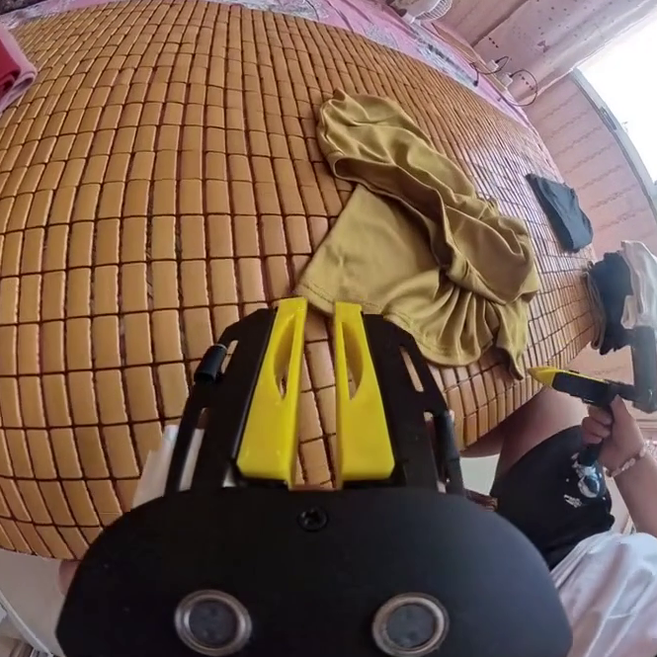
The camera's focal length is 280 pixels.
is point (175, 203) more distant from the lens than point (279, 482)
yep
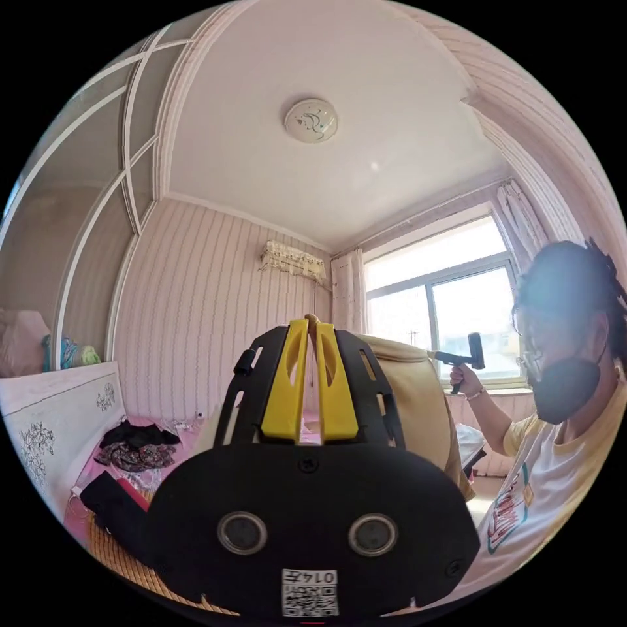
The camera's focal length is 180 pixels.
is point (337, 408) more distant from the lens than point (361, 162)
nope
